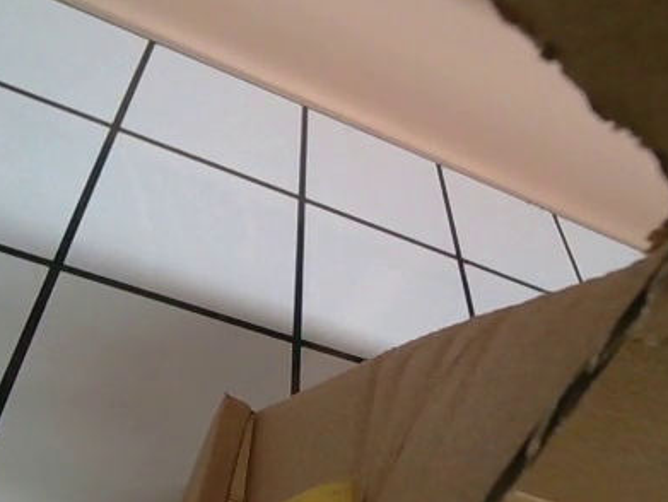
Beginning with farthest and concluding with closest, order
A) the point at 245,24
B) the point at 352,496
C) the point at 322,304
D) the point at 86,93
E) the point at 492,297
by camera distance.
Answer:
the point at 245,24 > the point at 492,297 > the point at 86,93 > the point at 322,304 > the point at 352,496

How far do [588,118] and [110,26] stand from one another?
33.0 cm

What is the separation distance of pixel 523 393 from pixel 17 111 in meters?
0.302

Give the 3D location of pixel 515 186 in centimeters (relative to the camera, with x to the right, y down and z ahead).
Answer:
(14.0, -4.9, 52.3)

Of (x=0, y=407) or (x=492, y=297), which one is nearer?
(x=0, y=407)

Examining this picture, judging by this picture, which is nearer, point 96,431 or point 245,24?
point 96,431

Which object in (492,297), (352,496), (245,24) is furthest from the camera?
(245,24)

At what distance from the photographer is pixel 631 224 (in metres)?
0.545

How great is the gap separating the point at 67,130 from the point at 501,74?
0.291 meters

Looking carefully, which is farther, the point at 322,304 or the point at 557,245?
the point at 557,245

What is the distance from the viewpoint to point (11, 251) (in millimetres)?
252

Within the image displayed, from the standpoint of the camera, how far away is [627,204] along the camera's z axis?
1.758ft

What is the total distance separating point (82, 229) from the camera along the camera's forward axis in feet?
0.907

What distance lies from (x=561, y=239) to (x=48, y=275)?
34.2 cm

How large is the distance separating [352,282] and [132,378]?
0.417 ft

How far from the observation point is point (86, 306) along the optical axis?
250 millimetres

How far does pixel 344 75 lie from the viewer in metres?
0.467

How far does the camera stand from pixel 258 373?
264 mm

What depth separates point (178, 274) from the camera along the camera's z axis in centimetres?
28.2

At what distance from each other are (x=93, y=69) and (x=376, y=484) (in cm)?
32.8

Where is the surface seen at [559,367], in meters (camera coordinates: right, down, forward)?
(0.021, 0.011, 0.061)

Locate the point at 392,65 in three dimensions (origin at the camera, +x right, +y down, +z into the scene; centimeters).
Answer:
(4.0, -12.6, 46.3)

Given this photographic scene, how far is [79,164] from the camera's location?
0.303 metres
